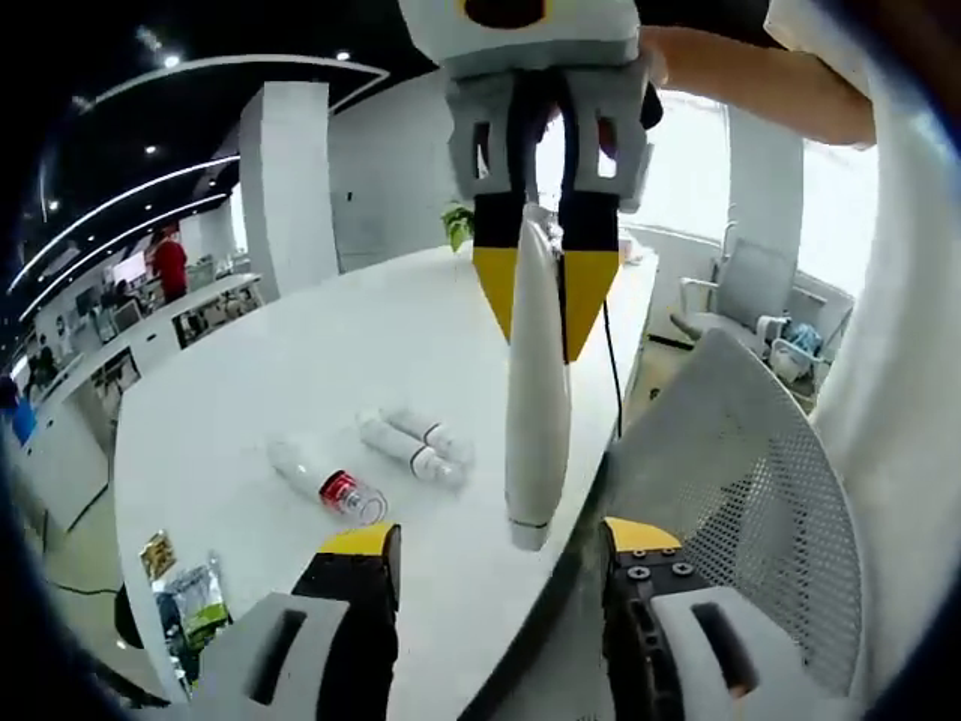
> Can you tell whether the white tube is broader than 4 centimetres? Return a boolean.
false
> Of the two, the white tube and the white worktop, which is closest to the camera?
In the depth comparison of the white tube and the white worktop, the closer one is the white tube.
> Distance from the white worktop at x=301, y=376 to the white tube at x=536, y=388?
Measured point to point, the white tube and the white worktop are 49.9 centimetres apart.
